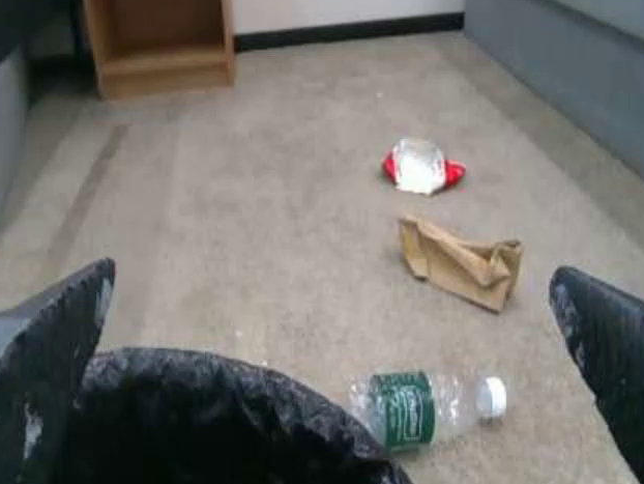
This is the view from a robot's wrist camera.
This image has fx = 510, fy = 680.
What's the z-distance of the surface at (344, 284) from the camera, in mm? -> Estimated at 758 millimetres.
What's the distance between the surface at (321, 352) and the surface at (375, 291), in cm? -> Approximately 13.1 centimetres.
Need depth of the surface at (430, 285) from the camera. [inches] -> The depth is 29.6 inches.
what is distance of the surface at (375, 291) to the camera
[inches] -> Roughly 29.2 inches from the viewpoint.
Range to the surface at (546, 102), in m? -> It's about 1.265 metres away.
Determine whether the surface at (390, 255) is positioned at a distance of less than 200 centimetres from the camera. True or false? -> true
